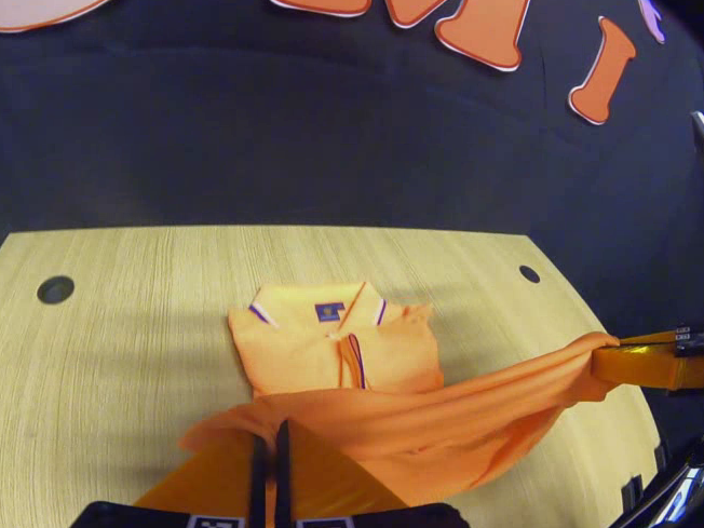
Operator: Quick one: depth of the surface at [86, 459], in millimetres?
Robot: 196 millimetres
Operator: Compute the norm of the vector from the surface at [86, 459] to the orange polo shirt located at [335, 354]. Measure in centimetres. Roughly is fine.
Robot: 29 centimetres
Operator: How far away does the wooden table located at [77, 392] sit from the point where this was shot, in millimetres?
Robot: 246 millimetres
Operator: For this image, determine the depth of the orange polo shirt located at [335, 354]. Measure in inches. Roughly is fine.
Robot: 14 inches
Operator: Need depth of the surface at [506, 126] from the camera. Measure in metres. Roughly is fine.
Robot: 0.46 metres
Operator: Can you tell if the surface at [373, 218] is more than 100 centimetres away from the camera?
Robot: No
